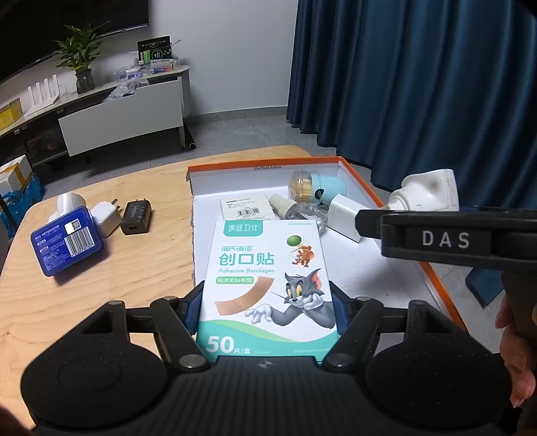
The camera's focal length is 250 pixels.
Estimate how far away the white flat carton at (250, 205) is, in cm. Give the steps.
Real span ≈ 5.8 cm
Opposite edges: (221, 207), (271, 205)
Apparent span = √((271 − 221)² + (207 − 205)²) = 50 px
Distance = focal length × real span ÷ apparent span = 250 × 5.8 ÷ 50 = 29.0 cm
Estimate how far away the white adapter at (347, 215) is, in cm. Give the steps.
Real span ≈ 4.4 cm
Opposite edges: (339, 233), (355, 201)
Apparent span = √((355 − 339)² + (233 − 201)²) = 36 px
Distance = focal length × real span ÷ apparent span = 250 × 4.4 ÷ 36 = 30.6 cm
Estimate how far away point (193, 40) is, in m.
1.133
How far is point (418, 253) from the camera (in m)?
0.086
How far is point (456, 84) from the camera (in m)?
0.559
